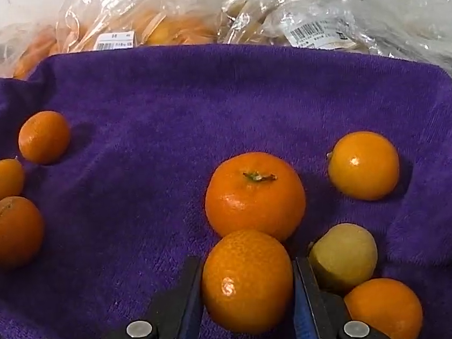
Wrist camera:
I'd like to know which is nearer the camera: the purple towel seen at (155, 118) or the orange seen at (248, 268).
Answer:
The orange.
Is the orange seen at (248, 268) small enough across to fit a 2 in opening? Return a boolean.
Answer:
True
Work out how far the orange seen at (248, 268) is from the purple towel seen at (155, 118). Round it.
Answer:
Roughly 15 cm.
